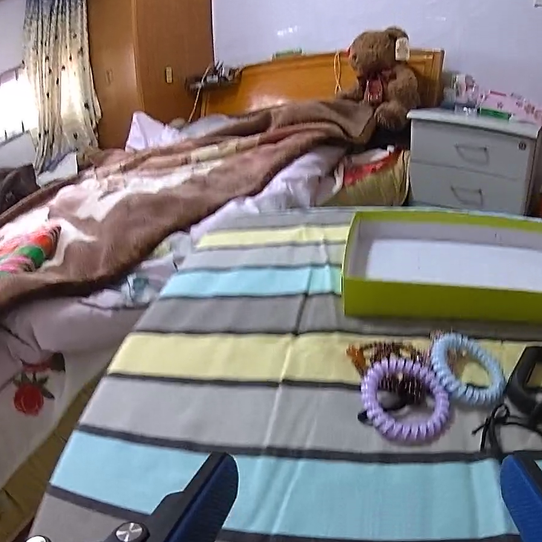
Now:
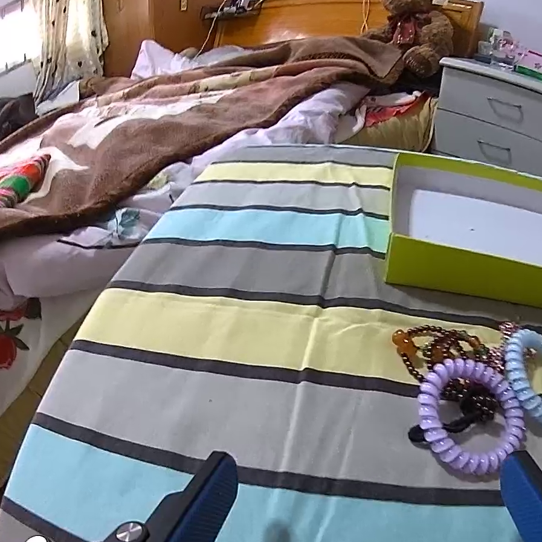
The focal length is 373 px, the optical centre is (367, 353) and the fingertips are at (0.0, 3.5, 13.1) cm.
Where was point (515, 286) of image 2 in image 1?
[455, 305]
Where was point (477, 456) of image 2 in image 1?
[408, 427]
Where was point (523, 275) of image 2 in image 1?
[461, 295]
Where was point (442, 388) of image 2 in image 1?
[379, 382]
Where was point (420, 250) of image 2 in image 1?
[369, 287]
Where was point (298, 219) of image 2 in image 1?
[279, 274]
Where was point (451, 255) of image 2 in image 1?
[396, 288]
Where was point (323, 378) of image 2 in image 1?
[295, 384]
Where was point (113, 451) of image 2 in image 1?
[141, 443]
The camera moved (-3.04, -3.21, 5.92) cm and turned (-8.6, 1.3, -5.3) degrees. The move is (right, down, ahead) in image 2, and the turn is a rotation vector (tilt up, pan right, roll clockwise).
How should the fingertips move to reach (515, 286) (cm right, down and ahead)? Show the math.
Same point in image 1: (455, 305)
Lens distortion: too large to triangulate
Estimated depth ≈ 21.1 cm
Right of the camera ≈ 9.0 cm
Down from the camera ≈ -4.1 cm
Offset = (right, down, depth) - fingertips = (9.0, -4.1, 21.1) - (0.0, 3.5, 13.1) = (9.0, -7.6, 8.0) cm
If I closed now, would that point be between the fingertips? no
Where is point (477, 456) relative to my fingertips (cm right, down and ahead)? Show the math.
Same point in image 1: (408, 427)
Lens distortion: small
Without the rotation = (408, 427) rotated by (8.6, -1.3, 5.3) degrees = (394, 373)
Parallax in x = 394 - 477 = -83 px
Pixels from centre = 394 - 367 = 27 px
Depth = (focal length · move right - pixels from centre · move ahead) / parallax = (373 · (-3.04) - 27 · 5.92) / (-83) = (-1133.92 - 159.84) / (-83) = -1293.76 / (-83) = 15.6 cm
Right of the camera ≈ 4.8 cm
Down from the camera ≈ 4.5 cm
Offset = (right, down, depth) - fingertips = (4.8, 4.5, 15.6) - (0.0, 3.5, 13.1) = (4.8, 1.0, 2.5) cm
If I closed now, would that point be between the fingertips? no
